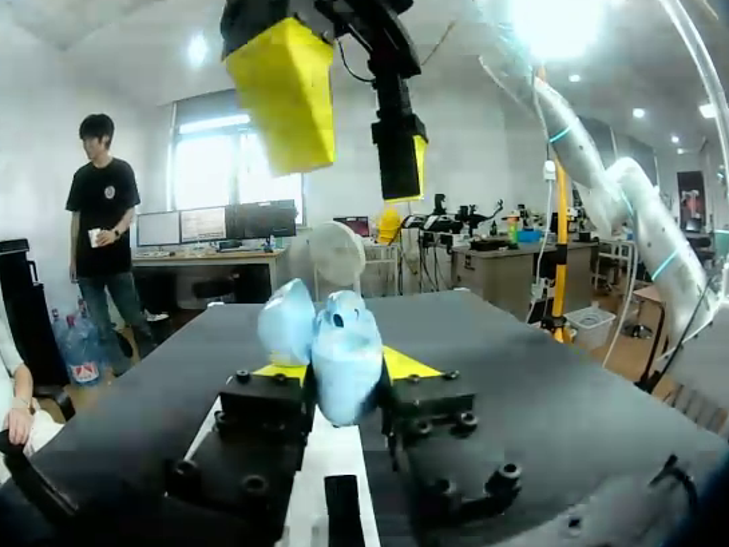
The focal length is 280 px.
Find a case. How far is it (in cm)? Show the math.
Pixel: (329, 347)
Edges: (310, 358), (383, 358)
Size in the image = 383 - 310 = 73 px
Physical size ≈ 2.6 cm
Distance = focal length * physical size / size in the image = 280 * 2.6 / 73 = 10.0 cm
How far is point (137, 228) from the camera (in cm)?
232.3
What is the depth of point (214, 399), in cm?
27.4
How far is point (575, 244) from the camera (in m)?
1.48
